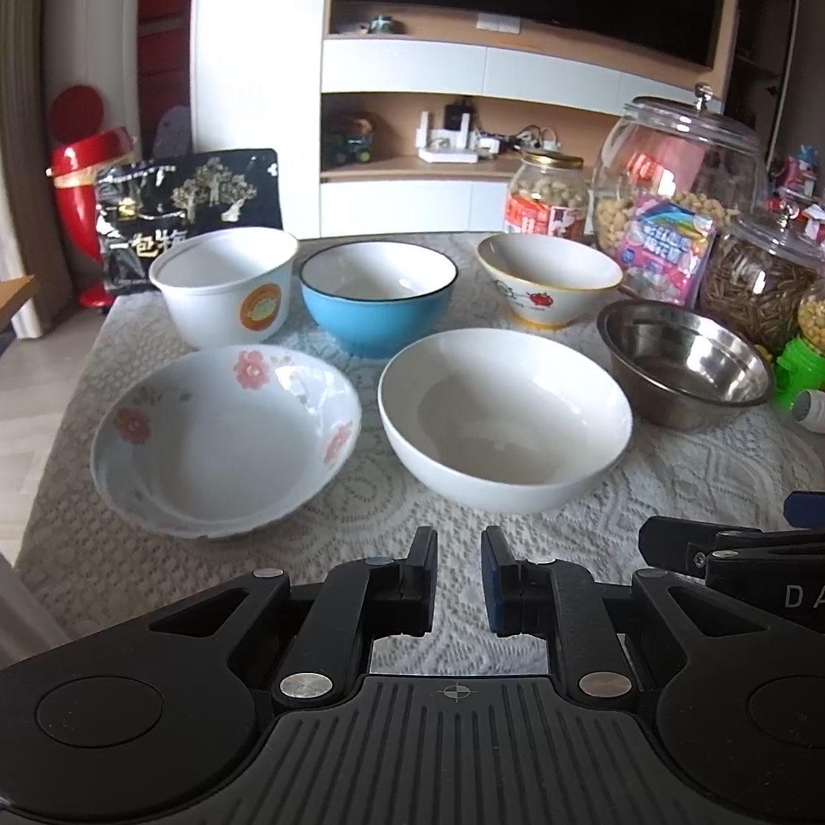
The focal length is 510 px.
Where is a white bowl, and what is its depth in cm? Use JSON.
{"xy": [504, 422], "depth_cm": 37.0}
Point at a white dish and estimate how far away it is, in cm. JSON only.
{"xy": [538, 260], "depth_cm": 55.4}
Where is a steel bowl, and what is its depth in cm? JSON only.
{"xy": [684, 373], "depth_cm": 46.2}
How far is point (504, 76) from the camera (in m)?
1.565
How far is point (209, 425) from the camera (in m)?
0.351
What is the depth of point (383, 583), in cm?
10.0
